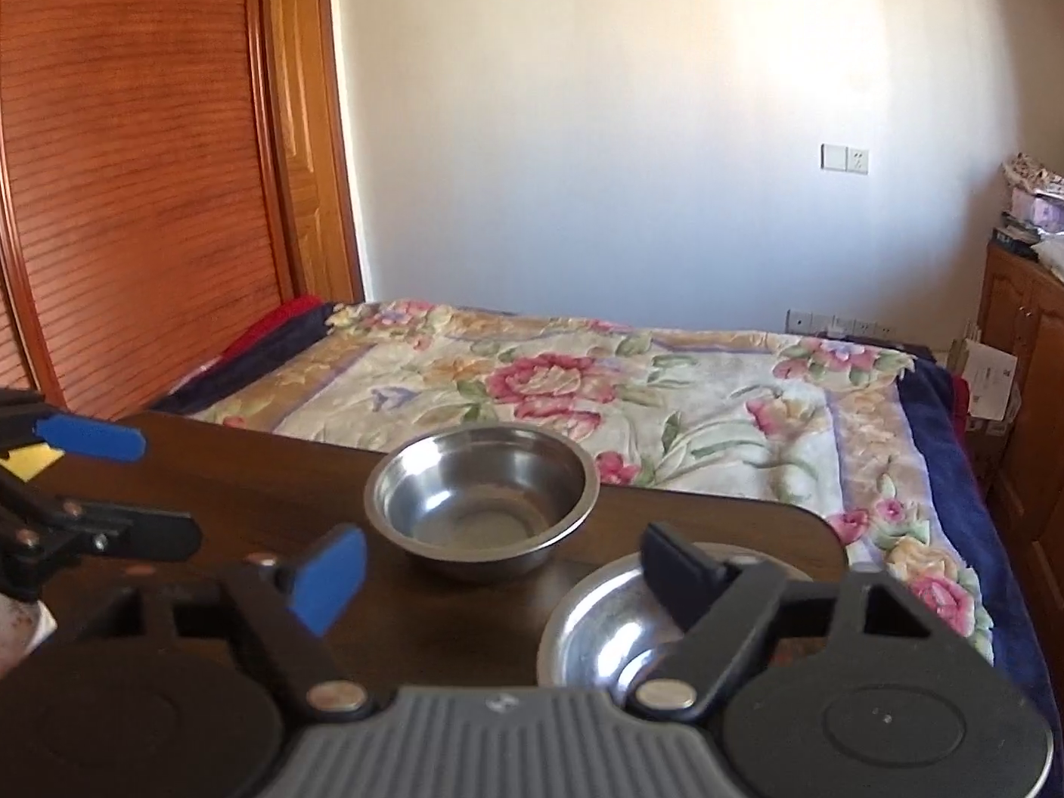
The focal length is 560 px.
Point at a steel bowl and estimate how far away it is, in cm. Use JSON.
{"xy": [478, 500], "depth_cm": 34.4}
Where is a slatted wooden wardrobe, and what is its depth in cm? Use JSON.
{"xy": [91, 234], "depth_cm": 79.0}
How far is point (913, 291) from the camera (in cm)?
150.1
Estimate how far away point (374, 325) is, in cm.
135.0
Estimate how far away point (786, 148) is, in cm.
150.2
